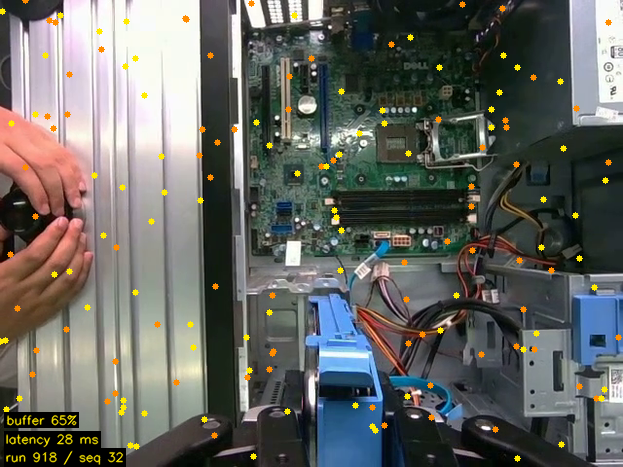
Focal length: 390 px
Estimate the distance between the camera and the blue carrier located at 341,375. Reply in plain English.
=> The depth is 11.8 cm.
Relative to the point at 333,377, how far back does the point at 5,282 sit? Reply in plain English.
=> Approximately 25.5 cm.
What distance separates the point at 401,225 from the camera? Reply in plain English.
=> Looks like 40.7 cm.
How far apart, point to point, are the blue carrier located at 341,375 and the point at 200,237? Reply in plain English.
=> Approximately 34.5 cm.
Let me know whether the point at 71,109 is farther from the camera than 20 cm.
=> Yes
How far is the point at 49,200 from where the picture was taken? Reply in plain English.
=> That's 39.0 cm.
